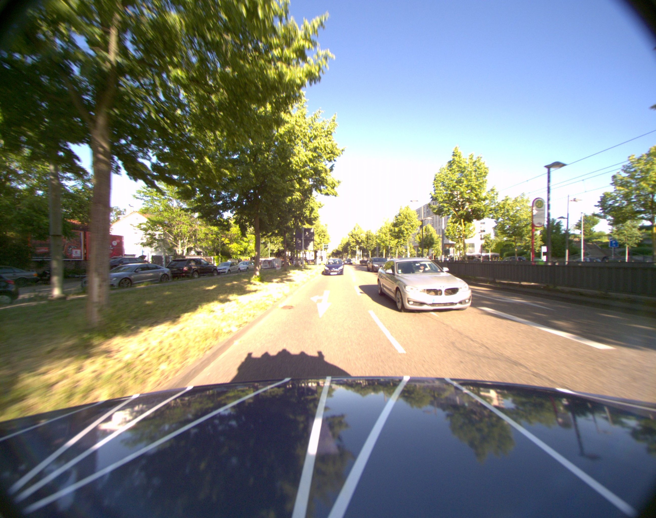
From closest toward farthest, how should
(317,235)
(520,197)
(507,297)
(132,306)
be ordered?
1. (132,306)
2. (507,297)
3. (520,197)
4. (317,235)

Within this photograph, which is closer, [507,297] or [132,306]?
[132,306]

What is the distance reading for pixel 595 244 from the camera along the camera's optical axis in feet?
148

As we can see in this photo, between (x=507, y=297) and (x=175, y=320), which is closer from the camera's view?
(x=175, y=320)

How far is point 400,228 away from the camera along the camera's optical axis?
2290cm

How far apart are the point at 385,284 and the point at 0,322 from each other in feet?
32.5

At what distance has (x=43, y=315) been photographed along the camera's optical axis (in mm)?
5664

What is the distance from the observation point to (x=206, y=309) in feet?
23.2

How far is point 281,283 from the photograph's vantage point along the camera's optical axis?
13434 millimetres

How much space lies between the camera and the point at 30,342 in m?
4.17

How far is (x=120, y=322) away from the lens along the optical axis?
3919mm

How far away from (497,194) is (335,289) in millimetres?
10032

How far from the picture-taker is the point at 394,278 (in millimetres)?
7842

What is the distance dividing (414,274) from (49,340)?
937cm

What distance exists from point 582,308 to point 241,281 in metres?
14.7

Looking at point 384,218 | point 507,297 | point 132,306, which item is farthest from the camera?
point 384,218

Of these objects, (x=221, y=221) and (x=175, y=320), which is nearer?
(x=175, y=320)

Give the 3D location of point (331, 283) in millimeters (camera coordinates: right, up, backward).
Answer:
(119, -1435, -14864)

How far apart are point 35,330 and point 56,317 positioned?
1.09 meters

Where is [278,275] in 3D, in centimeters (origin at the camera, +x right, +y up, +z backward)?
(-434, -118, -1968)

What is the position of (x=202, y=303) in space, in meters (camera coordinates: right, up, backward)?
(-4.40, -1.46, -7.98)

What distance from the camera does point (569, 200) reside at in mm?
19247

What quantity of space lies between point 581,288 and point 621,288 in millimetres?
941
